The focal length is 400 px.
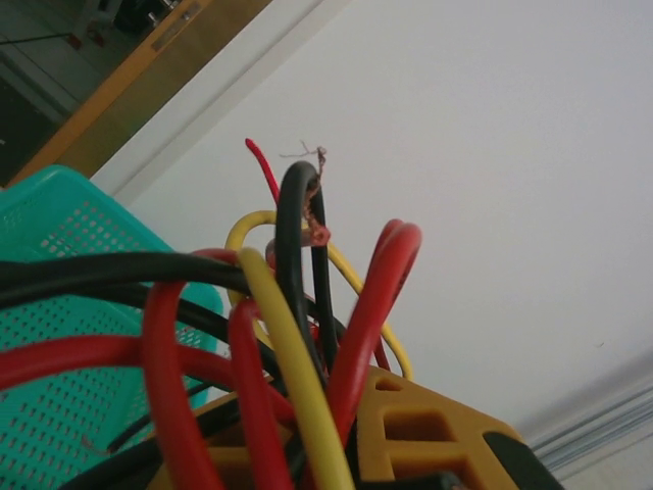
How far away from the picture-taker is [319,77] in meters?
0.544

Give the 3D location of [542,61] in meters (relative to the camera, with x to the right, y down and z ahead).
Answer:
(0.312, -0.256, 0.557)

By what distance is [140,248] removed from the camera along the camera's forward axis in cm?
50.7

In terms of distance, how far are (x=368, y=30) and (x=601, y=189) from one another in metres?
0.464

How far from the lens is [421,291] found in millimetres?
713

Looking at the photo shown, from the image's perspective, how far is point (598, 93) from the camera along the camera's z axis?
22.96 inches

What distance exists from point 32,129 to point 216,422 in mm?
2169

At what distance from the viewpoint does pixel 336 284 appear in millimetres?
686

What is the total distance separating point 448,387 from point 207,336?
569 millimetres

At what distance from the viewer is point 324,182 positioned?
0.609 m

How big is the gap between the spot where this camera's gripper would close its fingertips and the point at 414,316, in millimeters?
674

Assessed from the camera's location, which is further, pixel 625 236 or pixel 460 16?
pixel 625 236

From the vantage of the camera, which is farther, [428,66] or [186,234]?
[186,234]

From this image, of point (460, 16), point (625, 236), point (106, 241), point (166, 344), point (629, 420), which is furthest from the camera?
point (629, 420)

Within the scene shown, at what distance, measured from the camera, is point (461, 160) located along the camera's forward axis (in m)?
0.611

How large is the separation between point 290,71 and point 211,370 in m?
0.531

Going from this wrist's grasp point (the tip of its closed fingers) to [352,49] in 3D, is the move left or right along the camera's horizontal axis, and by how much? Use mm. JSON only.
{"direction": "right", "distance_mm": 40}

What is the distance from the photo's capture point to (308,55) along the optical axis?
0.531 metres

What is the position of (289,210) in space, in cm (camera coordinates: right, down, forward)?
(-0.6, -0.6, 7.6)

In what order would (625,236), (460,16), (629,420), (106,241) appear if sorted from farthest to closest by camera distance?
(629,420)
(625,236)
(460,16)
(106,241)

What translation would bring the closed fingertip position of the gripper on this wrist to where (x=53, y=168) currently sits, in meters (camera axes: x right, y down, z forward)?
(-0.293, -0.114, 0.333)

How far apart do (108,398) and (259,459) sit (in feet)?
1.510

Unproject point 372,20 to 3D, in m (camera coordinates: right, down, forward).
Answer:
(0.066, -0.291, 0.519)

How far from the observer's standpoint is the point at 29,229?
0.447 m

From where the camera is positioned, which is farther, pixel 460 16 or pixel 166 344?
pixel 460 16

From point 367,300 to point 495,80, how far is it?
0.597 meters

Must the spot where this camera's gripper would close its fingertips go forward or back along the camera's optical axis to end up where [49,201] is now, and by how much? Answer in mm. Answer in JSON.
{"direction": "forward", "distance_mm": 349}
